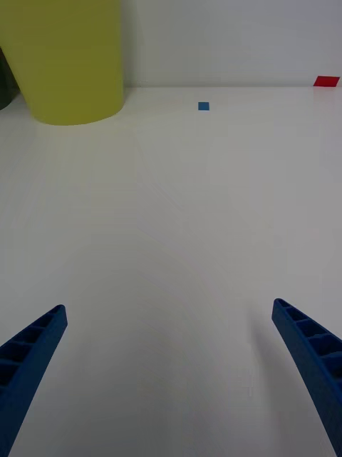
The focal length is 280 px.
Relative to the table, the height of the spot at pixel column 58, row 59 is 9.1 centimeters.
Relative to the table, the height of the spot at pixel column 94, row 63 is 8.1 centimeters.
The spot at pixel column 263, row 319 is 0.0 centimeters above the table.
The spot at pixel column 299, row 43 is 7.5 centimeters above the table.
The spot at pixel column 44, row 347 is 6.5 centimeters above the table.
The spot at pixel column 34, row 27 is 12.7 centimeters above the table.
